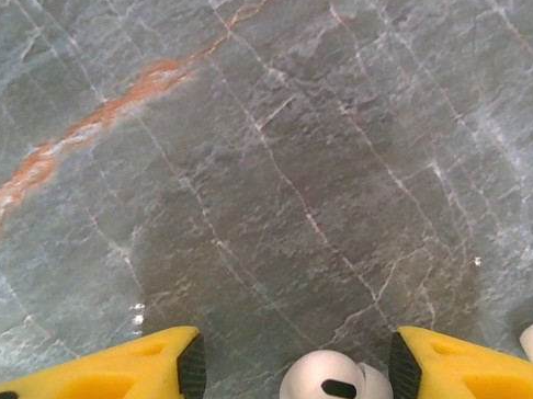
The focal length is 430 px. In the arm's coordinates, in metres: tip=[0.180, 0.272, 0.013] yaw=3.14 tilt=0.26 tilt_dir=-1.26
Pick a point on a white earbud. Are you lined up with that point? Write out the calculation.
White earbud: pixel (333, 396)
Where the gripper would land: (297, 346)
Offset right in the picture: about 0.008 m
Offset up in the picture: about -0.005 m
Picture right, in the arm's axes = (cos(yaw), sin(yaw)) = (cos(3.14), sin(3.14)) = (-1.000, 0.002)
Picture up, in the arm's axes = (-sin(yaw), cos(yaw)) = (-0.002, -1.000)
Move = offset right * picture right + offset up * picture up = 0.008 * (-1.000, 0.002) + (-0.005) * (-0.002, -1.000) = (-0.008, 0.005) m
New position = tip + move = (0.180, 0.272) + (-0.008, 0.005) = (0.172, 0.277) m
Distance to move = sqrt((-0.008)^2 + 0.005^2) = 0.009 m
Lined up (within 0.02 m)? 0.009 < 0.02, so yes
